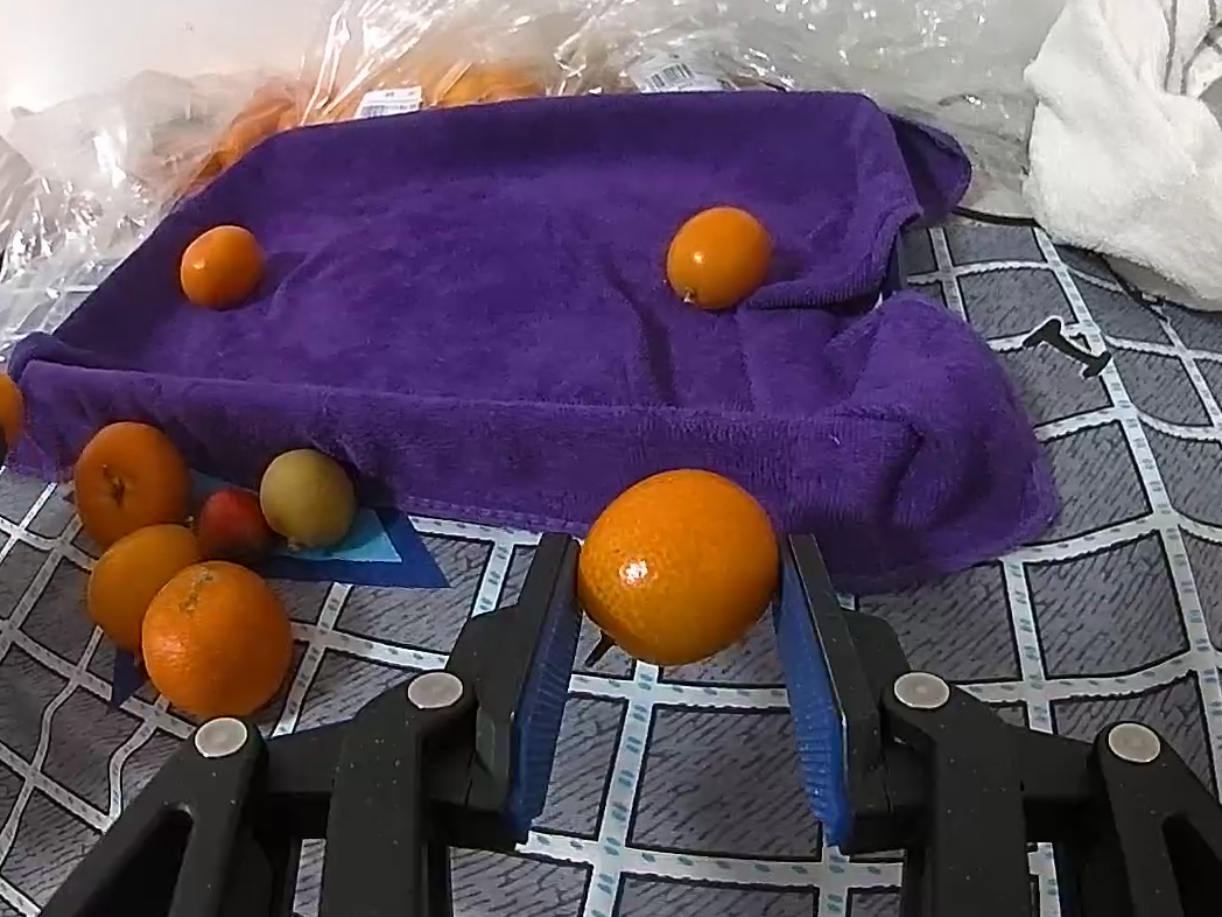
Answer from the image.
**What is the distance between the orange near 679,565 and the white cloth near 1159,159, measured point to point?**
About 213 millimetres.

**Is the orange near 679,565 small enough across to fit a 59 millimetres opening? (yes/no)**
yes

